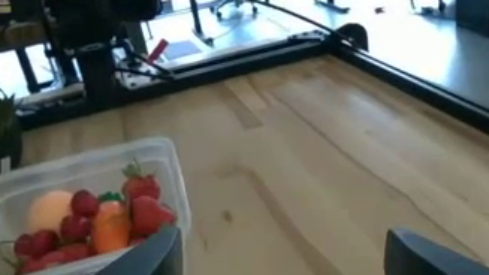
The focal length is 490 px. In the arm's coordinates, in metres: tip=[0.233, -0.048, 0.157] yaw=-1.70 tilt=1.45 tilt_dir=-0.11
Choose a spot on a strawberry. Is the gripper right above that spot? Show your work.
Strawberry: at (151, 214)
Spot straight below the gripper: below the image
Error right in the image ≈ -0.110 m
Error up in the image ≈ 0.231 m
Image right, in the arm's axes = (cos(yaw), sin(yaw)) = (cos(-1.70), sin(-1.70)) = (-0.129, -0.992)
Image up, in the arm's axes = (-sin(yaw), cos(yaw)) = (0.992, -0.129)
Move = error right * image right + error up * image up = -0.110 * (-0.129, -0.992) + 0.231 * (0.992, -0.129) = (0.243, 0.079) m
Goal = tip + move = (0.233, -0.048) + (0.243, 0.079) = (0.476, 0.031) m
Length of the move = sqrt(0.243^2 + 0.079^2) = 0.256 m
Lined up (within 0.02 m)? 0.256 >= 0.02, so no
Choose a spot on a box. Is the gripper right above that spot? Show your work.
Box: at (8, 192)
Spot straight below the gripper: below the image
Error right in the image ≈ -0.244 m
Error up in the image ≈ 0.276 m
Image right, in the arm's axes = (cos(yaw), sin(yaw)) = (cos(-1.70), sin(-1.70)) = (-0.129, -0.992)
Image up, in the arm's axes = (-sin(yaw), cos(yaw)) = (0.992, -0.129)
Move = error right * image right + error up * image up = -0.244 * (-0.129, -0.992) + 0.276 * (0.992, -0.129) = (0.305, 0.206) m
Goal = tip + move = (0.233, -0.048) + (0.305, 0.206) = (0.538, 0.158) m
Length of the move = sqrt(0.305^2 + 0.206^2) = 0.368 m
Lined up (within 0.02 m)? 0.368 >= 0.02, so no
